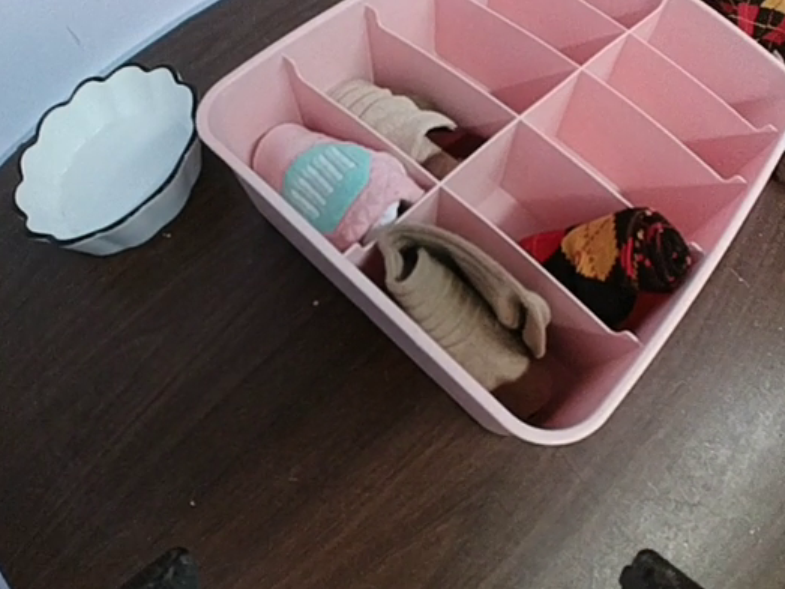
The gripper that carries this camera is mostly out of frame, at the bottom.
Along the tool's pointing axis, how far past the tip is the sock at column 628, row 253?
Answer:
About 13.4 cm.
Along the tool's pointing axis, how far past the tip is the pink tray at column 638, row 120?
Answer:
About 20.9 cm.
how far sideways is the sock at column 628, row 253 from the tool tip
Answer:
9.3 cm right.
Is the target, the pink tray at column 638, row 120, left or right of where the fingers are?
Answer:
Right.
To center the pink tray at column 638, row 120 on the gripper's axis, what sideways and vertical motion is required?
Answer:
12.6 cm right, 8.9 cm up.
